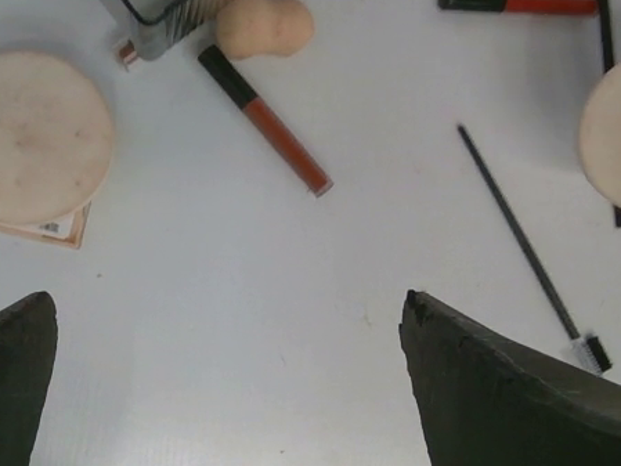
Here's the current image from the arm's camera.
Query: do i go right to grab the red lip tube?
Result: yes
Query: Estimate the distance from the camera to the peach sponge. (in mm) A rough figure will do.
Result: The camera is 312 millimeters from the peach sponge.
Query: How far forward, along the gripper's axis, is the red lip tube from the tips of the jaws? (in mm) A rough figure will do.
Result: About 178 millimeters along the axis.
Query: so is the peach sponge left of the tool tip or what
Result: no
